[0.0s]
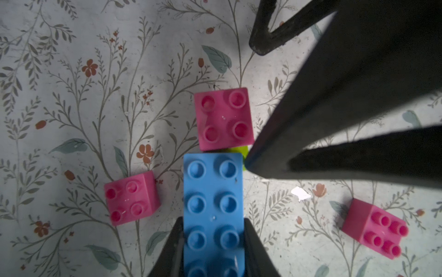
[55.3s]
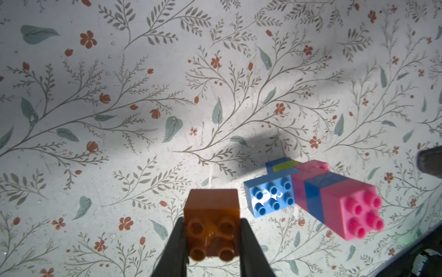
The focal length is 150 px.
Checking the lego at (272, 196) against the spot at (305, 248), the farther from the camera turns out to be the spot at (305, 248).
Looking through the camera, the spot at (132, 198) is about 7.4 inches away.
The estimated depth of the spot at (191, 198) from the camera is 3.7 inches.
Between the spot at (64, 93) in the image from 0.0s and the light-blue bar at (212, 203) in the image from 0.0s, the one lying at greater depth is the spot at (64, 93) in the image from 0.0s.
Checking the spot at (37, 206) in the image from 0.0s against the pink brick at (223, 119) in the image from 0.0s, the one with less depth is the pink brick at (223, 119) in the image from 0.0s.
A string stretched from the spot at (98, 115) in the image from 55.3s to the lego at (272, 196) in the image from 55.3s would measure 8.2 inches.
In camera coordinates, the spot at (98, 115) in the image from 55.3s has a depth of 6.9 inches.
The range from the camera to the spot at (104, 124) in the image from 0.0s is 5.6 inches.
